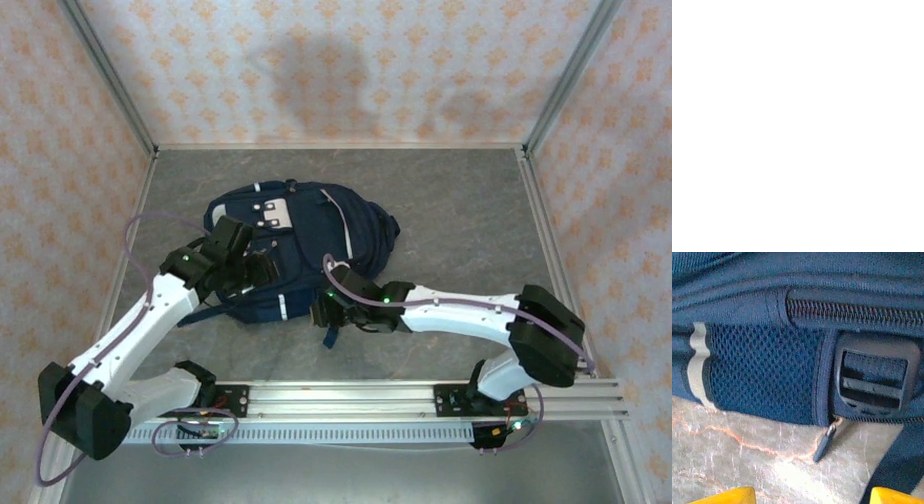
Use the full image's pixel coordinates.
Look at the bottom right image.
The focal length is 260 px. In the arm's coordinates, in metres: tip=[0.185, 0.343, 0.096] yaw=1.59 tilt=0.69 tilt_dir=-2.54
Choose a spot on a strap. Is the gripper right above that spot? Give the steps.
Strap: at (911, 464)
Going straight down, the gripper lands at: (866, 468)
Gap right in the image ≈ 0.027 m
Gap up in the image ≈ 0.003 m
Image right, in the arm's axes = (cos(yaw), sin(yaw)) = (cos(1.59), sin(1.59)) = (-0.019, 1.000)
Image up, in the arm's axes = (-sin(yaw), cos(yaw)) = (-1.000, -0.019)
Move = gap right × image right + gap up × image up = 0.027 × (-0.019, 1.000) + 0.003 × (-1.000, -0.019) = (-0.004, 0.027) m
Target = tip + move = (0.185, 0.343) + (-0.004, 0.027) = (0.181, 0.370) m
Length of the move = √((-0.004)² + 0.027²) = 0.027 m
Lined up (within 0.02 m)? 0.027 ≥ 0.02, so no
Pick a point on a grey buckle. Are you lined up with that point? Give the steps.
Grey buckle: at (877, 376)
Going straight down, the gripper lands at: (866, 468)
Gap right in the image ≈ 0.021 m
Gap up in the image ≈ 0.046 m
Image right, in the arm's axes = (cos(yaw), sin(yaw)) = (cos(1.59), sin(1.59)) = (-0.019, 1.000)
Image up, in the arm's axes = (-sin(yaw), cos(yaw)) = (-1.000, -0.019)
Move = gap right × image right + gap up × image up = 0.021 × (-0.019, 1.000) + 0.046 × (-1.000, -0.019) = (-0.046, 0.020) m
Target = tip + move = (0.185, 0.343) + (-0.046, 0.020) = (0.139, 0.363) m
Length of the move = √((-0.046)² + 0.020²) = 0.050 m
Lined up (within 0.02 m)? 0.050 ≥ 0.02, so no
